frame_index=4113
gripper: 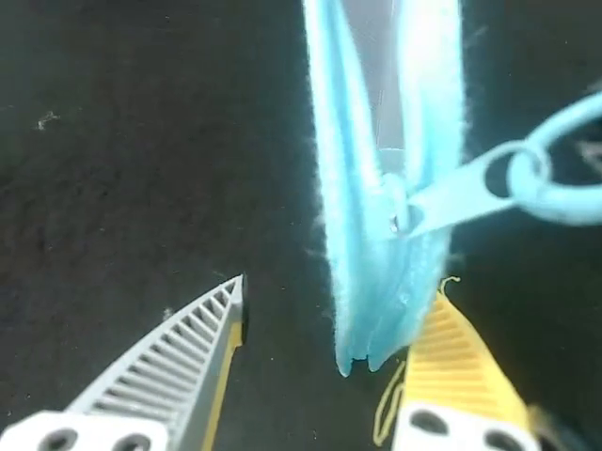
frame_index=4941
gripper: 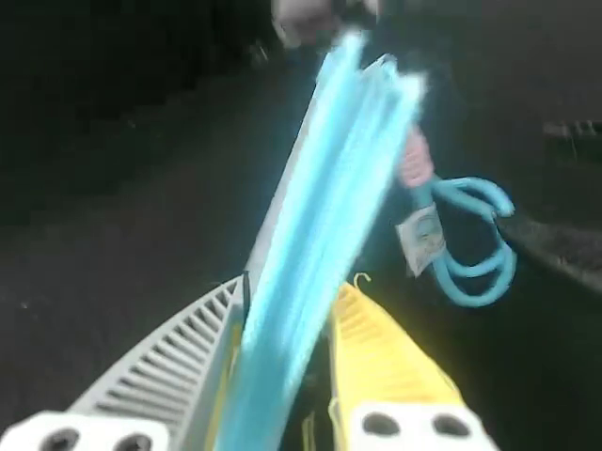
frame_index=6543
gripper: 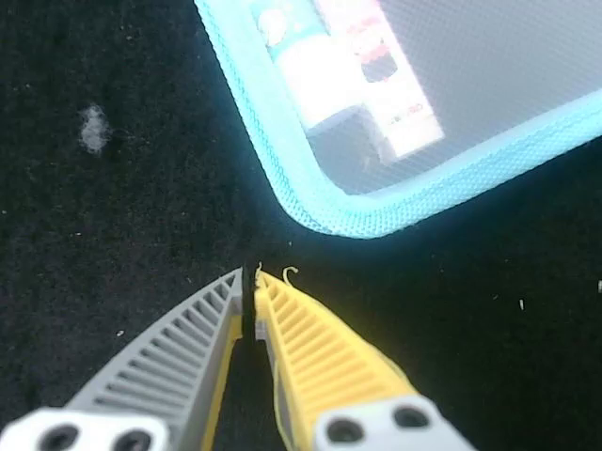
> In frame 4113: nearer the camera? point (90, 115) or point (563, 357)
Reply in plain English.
Closer: point (563, 357)
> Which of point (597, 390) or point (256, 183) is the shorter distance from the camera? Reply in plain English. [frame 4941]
Point (597, 390) is closer.
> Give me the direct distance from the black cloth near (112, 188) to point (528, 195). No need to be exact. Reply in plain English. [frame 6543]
Around 5 in.
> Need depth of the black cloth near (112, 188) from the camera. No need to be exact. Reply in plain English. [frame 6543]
I'd say 5 in.
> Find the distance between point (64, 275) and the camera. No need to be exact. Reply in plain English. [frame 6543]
5 in.
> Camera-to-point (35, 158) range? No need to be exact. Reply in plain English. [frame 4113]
I'd say 13 in.
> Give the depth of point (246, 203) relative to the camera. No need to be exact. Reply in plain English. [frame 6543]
The camera is 5 in from point (246, 203).
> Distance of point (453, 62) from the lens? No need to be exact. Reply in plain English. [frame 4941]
It's 18 in away.
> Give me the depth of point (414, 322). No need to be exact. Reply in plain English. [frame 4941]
Close to 11 in.
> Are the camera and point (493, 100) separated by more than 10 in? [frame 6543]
No.
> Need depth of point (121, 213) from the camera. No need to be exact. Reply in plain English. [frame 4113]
Somewhere near 12 in.
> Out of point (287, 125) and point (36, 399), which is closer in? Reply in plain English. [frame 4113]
I'd say point (36, 399).
